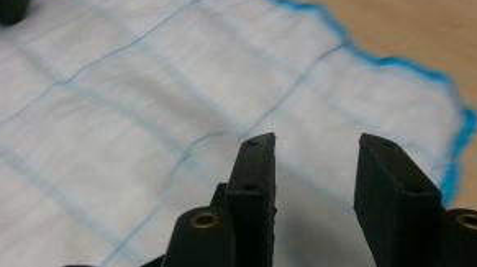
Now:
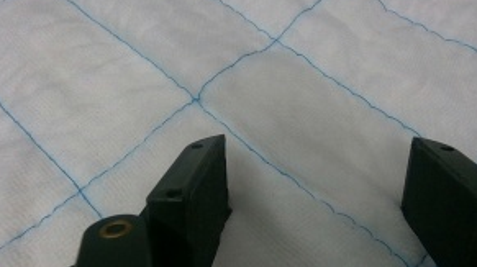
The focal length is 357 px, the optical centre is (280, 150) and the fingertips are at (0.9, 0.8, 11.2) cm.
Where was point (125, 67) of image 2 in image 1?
[132, 140]
